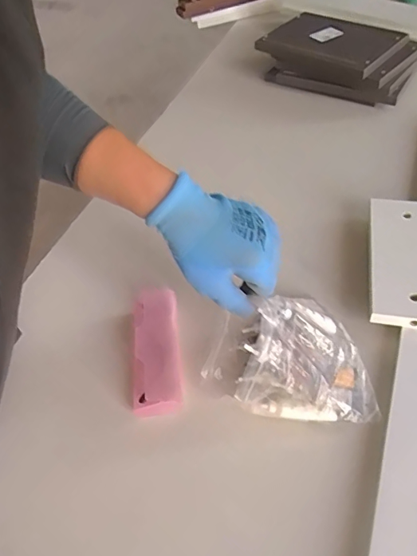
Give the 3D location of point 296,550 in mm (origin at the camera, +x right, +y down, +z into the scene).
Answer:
(82, 252, 446)

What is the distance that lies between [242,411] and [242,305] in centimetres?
13.6

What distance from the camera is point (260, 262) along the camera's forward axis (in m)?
0.420

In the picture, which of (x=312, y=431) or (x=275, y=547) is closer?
(x=275, y=547)

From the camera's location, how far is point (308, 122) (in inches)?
39.64

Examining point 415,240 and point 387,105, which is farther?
point 387,105

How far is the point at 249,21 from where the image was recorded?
1220mm

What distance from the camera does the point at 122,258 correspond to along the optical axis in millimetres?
685

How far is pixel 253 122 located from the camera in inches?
43.78

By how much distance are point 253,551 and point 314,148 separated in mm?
806

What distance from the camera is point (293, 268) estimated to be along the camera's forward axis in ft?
2.153

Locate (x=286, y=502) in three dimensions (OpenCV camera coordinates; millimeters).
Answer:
(77, 220, 468)

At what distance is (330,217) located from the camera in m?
0.743

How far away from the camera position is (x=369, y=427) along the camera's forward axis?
19.24 inches

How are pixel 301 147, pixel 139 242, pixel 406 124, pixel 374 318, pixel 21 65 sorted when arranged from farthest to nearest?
pixel 301 147
pixel 406 124
pixel 139 242
pixel 374 318
pixel 21 65

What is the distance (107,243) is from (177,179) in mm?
320

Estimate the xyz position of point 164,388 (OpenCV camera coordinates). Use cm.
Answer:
(-4.7, 11.9, 51.0)

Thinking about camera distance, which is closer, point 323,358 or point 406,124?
point 323,358

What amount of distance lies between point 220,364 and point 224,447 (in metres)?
0.086

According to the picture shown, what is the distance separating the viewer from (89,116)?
1.395 feet

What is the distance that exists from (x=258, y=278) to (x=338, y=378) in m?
0.158

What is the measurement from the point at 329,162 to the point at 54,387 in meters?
0.719

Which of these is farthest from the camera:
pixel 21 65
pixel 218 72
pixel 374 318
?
pixel 218 72
